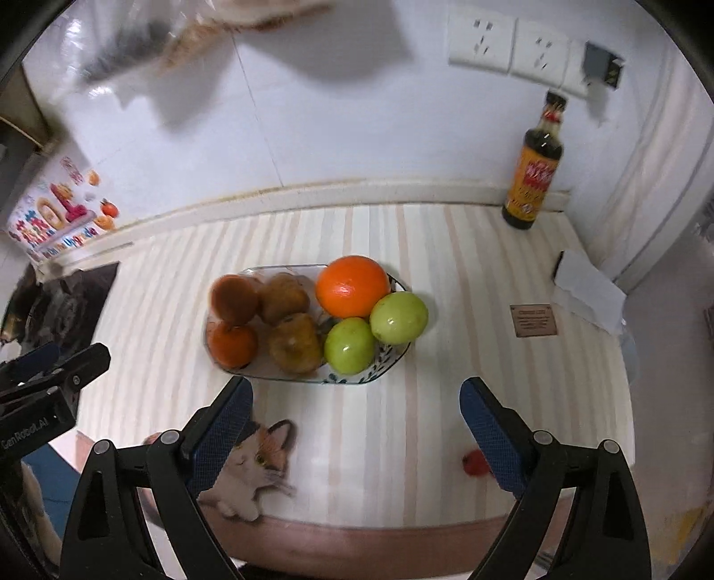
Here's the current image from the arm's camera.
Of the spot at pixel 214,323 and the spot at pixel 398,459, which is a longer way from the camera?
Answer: the spot at pixel 214,323
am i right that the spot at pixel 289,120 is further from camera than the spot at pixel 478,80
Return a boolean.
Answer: true
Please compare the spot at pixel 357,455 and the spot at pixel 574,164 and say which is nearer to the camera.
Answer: the spot at pixel 357,455
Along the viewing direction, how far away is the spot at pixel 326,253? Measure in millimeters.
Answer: 411 millimetres
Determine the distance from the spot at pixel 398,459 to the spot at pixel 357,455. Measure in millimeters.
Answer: 45 millimetres
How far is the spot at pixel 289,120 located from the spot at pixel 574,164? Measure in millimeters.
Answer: 484 millimetres
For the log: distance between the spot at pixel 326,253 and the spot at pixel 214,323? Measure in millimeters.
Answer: 194 millimetres
